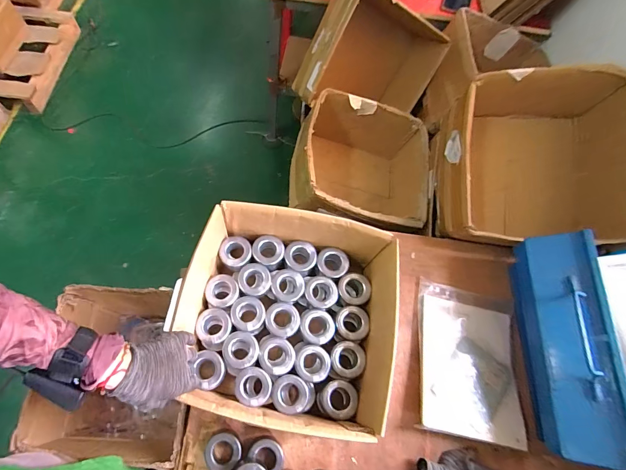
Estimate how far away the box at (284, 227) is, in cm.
57.9
